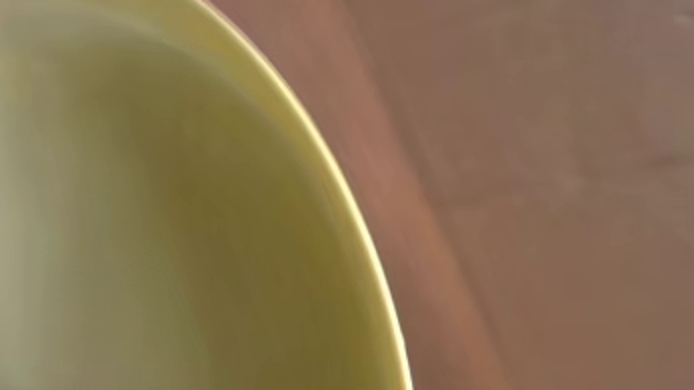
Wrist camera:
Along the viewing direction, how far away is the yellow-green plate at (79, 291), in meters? 0.130 meters
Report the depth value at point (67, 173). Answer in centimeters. 13.1 centimeters
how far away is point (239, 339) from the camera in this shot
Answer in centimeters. 12.0 centimeters
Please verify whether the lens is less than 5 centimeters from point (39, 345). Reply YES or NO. NO
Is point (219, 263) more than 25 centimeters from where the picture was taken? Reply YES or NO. NO
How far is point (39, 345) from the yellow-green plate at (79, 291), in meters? 0.014 meters
